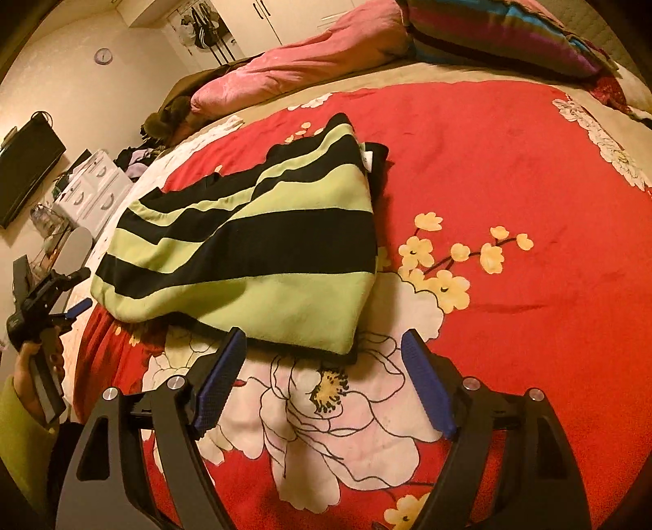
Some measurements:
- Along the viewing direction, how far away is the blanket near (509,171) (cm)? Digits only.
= 17.2
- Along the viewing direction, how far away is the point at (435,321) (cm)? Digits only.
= 13.5
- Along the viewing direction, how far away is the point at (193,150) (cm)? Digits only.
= 64.6
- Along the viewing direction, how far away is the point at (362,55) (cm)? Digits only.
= 50.5
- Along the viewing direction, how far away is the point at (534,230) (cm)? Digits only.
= 13.6
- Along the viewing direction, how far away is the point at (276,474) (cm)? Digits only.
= 10.8
